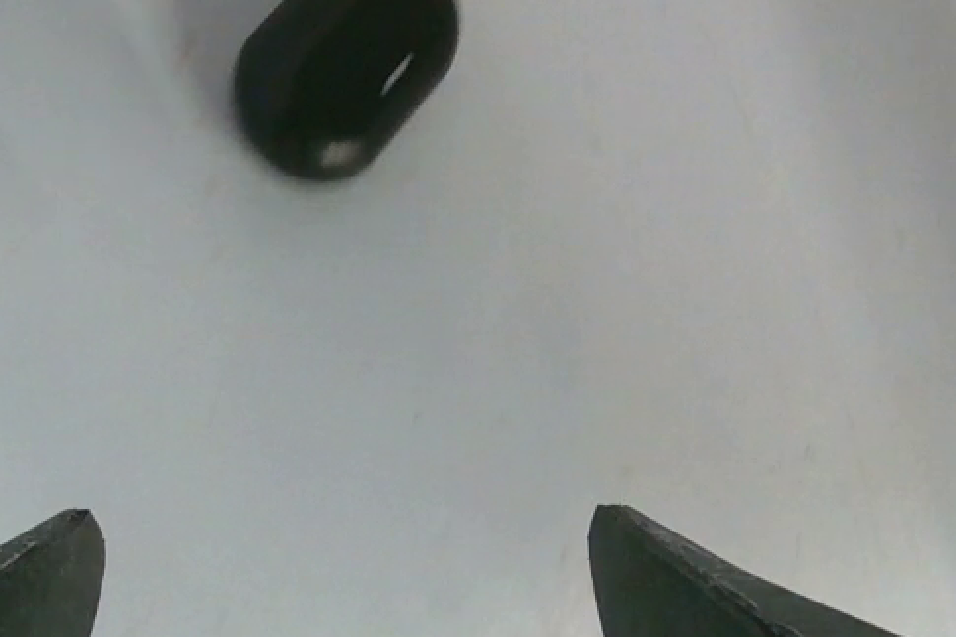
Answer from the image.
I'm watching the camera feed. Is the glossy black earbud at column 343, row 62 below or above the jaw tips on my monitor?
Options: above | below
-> above
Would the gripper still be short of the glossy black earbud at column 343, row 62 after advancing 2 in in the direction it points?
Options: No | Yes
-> Yes
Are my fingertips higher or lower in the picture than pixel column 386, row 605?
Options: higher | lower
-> higher
